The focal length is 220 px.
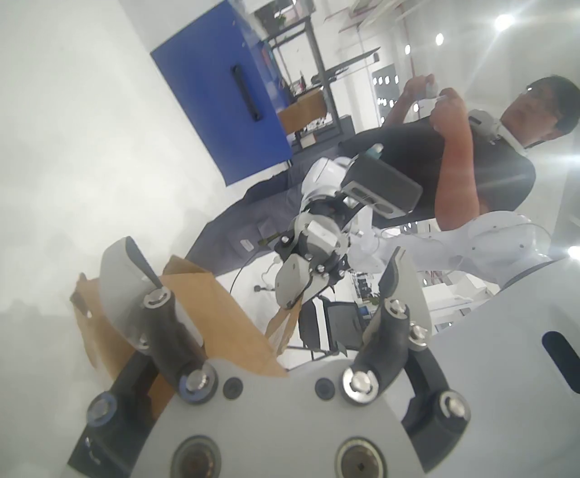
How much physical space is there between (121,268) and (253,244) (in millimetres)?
809

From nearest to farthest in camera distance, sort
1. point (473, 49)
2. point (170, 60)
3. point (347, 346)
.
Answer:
point (170, 60) → point (347, 346) → point (473, 49)

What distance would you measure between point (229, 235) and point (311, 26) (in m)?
1.55

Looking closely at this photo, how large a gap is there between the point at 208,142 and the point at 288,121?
13.22 inches

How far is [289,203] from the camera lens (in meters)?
0.84

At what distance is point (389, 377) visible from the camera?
0.06m

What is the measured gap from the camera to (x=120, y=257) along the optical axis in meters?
0.08

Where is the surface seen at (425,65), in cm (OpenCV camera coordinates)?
(388.4, -466.6, 548.1)

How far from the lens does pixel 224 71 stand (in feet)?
1.77

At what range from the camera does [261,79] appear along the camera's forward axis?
21.90 inches

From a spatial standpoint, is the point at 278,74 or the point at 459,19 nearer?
the point at 278,74

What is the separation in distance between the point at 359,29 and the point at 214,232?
25.268ft

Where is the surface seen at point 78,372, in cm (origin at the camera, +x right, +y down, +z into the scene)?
(-19.9, 13.1, 19.6)

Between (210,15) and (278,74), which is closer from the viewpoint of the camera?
(210,15)

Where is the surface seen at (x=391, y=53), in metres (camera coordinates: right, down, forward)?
(3.013, -5.107, 5.637)

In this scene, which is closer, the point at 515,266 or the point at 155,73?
the point at 515,266

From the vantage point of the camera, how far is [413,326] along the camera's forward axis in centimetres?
8.0

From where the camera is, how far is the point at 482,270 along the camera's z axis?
39.5 centimetres

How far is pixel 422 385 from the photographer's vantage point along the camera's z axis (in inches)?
2.81

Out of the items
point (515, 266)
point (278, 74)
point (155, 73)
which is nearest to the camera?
point (515, 266)

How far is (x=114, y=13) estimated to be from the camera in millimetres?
369

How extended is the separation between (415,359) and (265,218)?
80.0 cm

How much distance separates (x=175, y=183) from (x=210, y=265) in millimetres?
589
